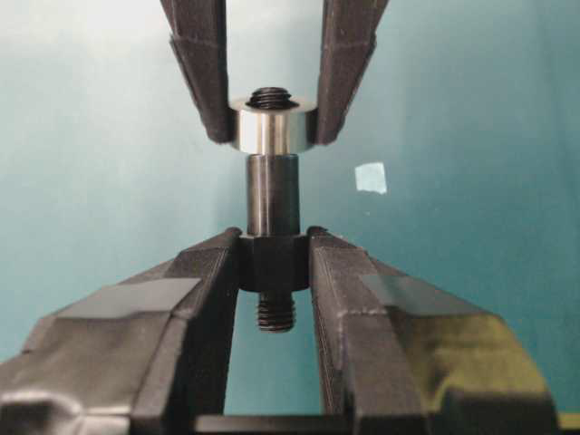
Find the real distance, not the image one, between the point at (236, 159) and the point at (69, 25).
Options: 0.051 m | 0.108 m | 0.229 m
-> 0.108 m
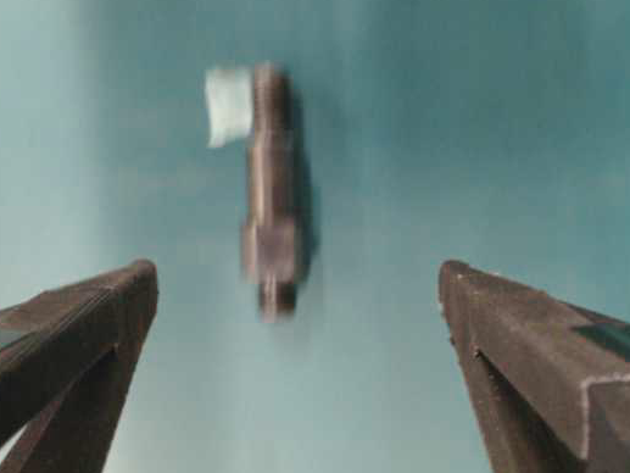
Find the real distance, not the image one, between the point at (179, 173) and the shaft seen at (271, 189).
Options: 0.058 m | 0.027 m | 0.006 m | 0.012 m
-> 0.027 m
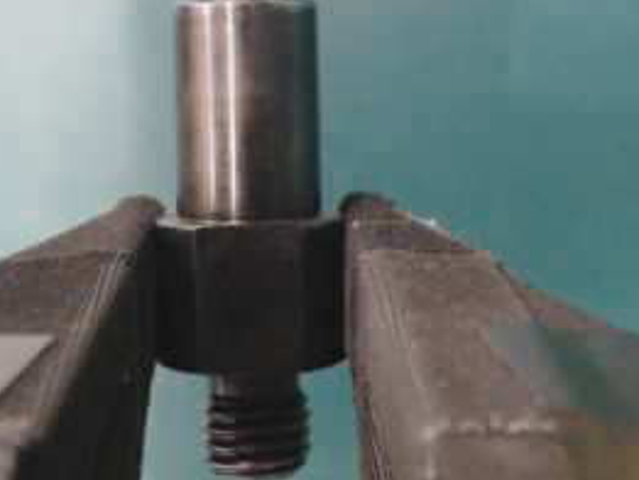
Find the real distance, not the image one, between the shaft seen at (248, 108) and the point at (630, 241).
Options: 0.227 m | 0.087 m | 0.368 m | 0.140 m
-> 0.087 m
